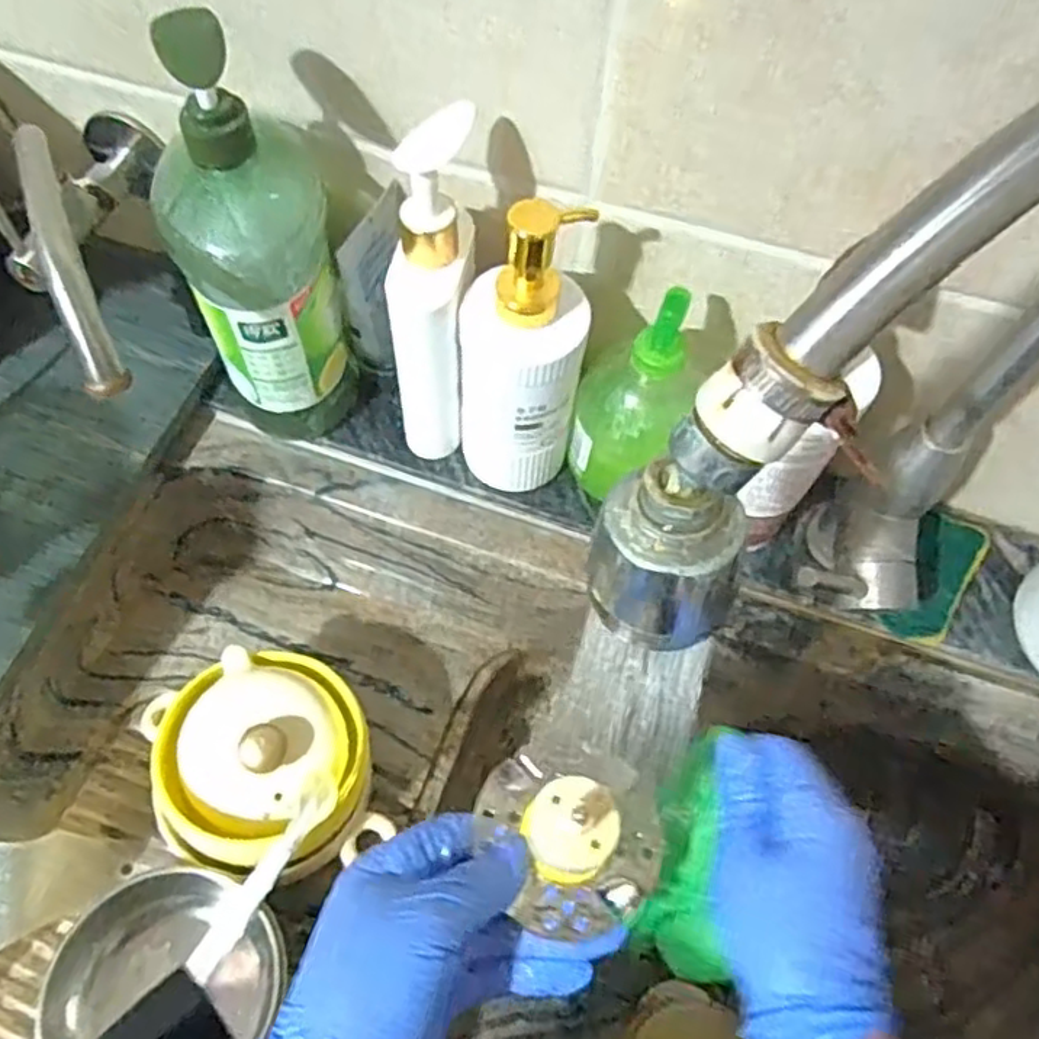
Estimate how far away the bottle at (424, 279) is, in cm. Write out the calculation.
Endpoints: (445, 106), (420, 458)
Physical span ≈ 21.3 cm
Apparent span = √((445 − 420)² + (458 − 106)²) = 353 px
Focal length ≈ 840 px
Distance = focal length × physical span ÷ apparent span = 840 × 21.3 ÷ 353 = 50.7 cm
